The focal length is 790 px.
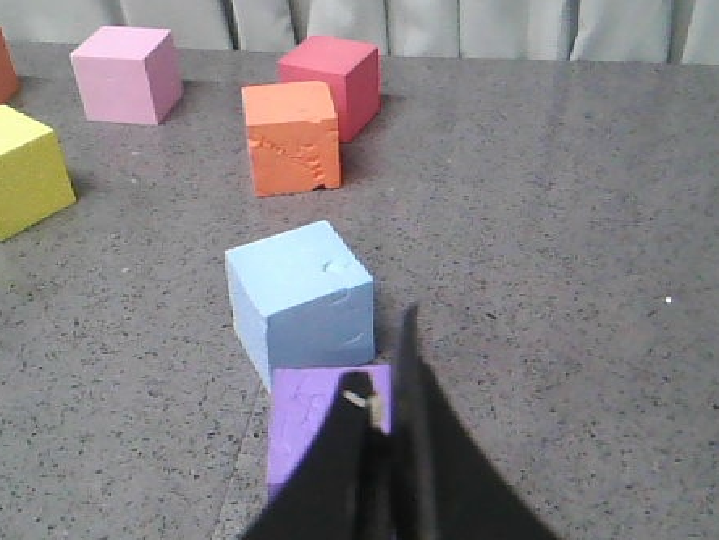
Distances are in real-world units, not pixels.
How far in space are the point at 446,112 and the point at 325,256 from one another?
28.7cm

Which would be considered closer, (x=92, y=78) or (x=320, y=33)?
(x=92, y=78)

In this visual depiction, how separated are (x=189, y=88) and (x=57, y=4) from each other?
0.609ft

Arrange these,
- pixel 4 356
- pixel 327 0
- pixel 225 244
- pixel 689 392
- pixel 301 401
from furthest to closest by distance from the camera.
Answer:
1. pixel 327 0
2. pixel 225 244
3. pixel 4 356
4. pixel 689 392
5. pixel 301 401

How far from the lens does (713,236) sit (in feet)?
1.724

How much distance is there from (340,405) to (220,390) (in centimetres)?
34.4

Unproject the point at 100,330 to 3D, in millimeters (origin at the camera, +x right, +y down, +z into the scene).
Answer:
(-151, 35, 472)

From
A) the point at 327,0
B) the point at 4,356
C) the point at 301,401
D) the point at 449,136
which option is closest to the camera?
the point at 301,401

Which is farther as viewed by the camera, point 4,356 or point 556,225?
point 556,225

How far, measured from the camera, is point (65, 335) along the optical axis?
1.540ft

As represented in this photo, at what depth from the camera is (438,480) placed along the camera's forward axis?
8.4cm

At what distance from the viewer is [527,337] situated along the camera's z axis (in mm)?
458

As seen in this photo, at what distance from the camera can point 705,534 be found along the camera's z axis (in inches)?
14.24

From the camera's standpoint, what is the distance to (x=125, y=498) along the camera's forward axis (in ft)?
1.264

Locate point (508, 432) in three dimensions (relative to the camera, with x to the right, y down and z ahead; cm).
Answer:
(7.5, 8.1, 40.7)

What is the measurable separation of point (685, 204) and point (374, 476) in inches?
20.46

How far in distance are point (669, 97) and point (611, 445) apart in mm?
388

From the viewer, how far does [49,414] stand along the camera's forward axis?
425 millimetres

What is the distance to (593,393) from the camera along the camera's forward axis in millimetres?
425

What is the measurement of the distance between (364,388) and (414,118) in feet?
1.863

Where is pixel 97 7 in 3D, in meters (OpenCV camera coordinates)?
(-0.257, -0.258, 0.773)

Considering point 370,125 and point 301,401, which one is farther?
point 370,125

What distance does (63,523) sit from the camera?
377 millimetres
